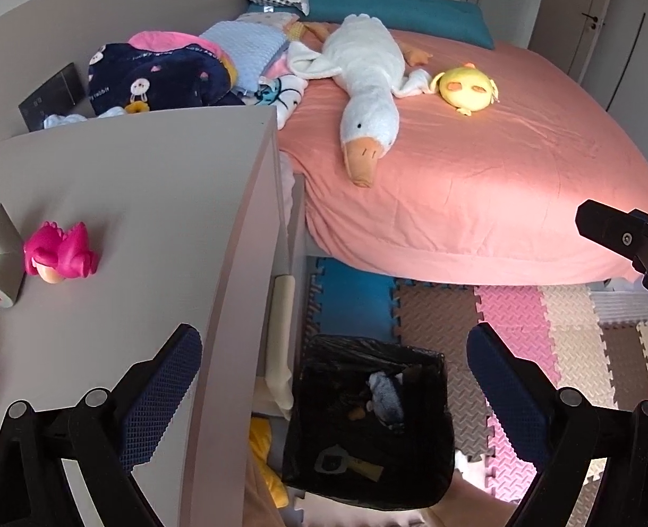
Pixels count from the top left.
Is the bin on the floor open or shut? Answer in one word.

Open

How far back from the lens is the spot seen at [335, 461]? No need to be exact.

About 72 centimeters

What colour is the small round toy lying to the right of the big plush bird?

The small round toy is yellow.

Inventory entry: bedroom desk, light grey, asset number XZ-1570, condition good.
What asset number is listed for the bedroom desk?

Asset number XZ-1570

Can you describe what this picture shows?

A two-fingered gripper is in a bedroom with a pale desk, a bed holding plush toys and clothes, and a black-lined bin standing near colourful foam floor mats.

